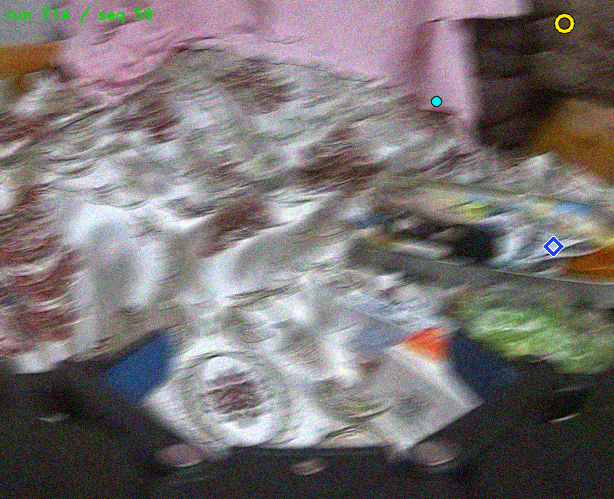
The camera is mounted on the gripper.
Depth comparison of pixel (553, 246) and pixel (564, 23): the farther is pixel (564, 23).
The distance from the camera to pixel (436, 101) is 91.5 cm.
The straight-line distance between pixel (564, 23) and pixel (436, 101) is 37.5 cm.
